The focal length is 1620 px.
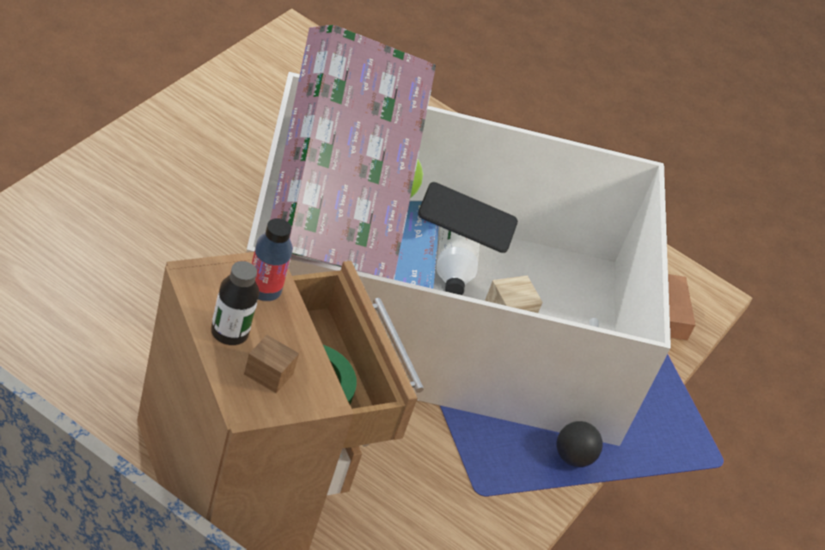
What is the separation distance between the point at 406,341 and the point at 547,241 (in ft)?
1.53

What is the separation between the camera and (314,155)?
2179mm

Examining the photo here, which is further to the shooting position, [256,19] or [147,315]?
[256,19]

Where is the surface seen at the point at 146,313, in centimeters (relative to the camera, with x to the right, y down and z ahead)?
(-38.8, 5.6, 237.1)

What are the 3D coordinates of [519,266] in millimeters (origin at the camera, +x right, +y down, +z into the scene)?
(173, -13, 2622)

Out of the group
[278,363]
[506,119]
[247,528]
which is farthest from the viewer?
[506,119]

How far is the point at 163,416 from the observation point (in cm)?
210.5

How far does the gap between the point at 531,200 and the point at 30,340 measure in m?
0.82

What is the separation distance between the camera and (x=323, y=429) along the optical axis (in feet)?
6.32

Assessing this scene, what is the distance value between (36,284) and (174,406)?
419mm

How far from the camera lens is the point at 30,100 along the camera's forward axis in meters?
3.59

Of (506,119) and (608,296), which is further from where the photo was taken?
(506,119)

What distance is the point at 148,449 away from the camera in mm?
2194

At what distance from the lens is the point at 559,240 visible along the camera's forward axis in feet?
8.73

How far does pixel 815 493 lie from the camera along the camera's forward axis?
3.32 metres

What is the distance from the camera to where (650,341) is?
88.70 inches

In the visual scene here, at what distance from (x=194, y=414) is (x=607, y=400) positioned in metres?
0.65
